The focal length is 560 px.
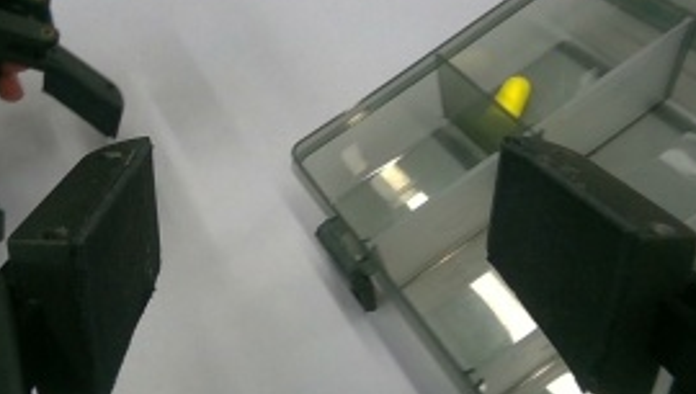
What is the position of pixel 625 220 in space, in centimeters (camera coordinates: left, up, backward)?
(-3.4, -0.3, -7.3)

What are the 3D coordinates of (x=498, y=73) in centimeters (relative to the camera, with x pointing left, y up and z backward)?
(-6.1, 5.1, -23.8)

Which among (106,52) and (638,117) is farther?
(106,52)

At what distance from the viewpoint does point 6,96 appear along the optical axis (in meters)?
0.24

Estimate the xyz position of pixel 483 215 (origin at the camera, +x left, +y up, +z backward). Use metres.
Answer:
(-0.047, -0.006, -0.205)

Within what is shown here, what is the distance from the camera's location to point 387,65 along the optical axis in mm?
263

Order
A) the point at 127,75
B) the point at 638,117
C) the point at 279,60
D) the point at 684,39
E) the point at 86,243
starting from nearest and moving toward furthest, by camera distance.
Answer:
the point at 86,243, the point at 684,39, the point at 638,117, the point at 279,60, the point at 127,75

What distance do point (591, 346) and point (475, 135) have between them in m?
0.15

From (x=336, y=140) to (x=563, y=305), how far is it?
0.431 feet

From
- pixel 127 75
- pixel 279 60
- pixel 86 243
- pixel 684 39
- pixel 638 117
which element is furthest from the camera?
pixel 127 75

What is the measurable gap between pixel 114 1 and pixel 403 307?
292 millimetres

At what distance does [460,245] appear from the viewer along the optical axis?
0.691 feet

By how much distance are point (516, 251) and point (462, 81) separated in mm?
115

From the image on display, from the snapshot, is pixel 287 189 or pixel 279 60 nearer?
pixel 287 189

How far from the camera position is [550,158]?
90 mm

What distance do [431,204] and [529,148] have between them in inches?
3.19

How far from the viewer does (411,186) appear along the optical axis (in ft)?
0.75

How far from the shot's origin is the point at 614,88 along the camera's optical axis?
7.56 inches

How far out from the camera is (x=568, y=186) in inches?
3.23

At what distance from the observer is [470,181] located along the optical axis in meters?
0.18

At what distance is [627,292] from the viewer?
0.07 metres

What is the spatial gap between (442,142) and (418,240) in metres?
0.06

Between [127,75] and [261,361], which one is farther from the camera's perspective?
[127,75]
